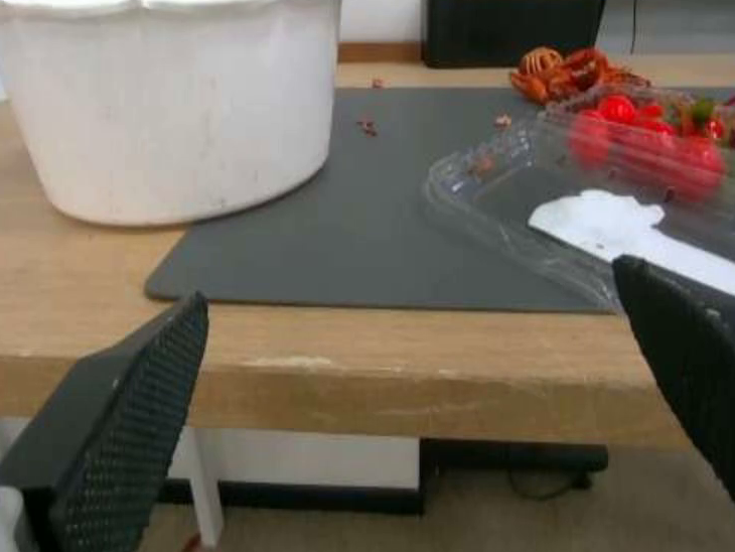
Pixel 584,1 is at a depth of 62.0 centimeters.
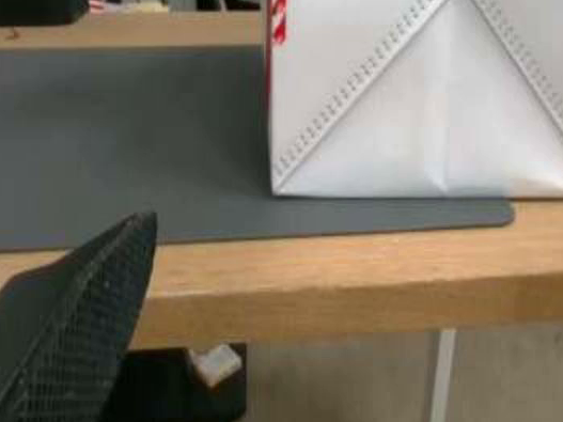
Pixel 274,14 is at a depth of 26.9 centimeters.
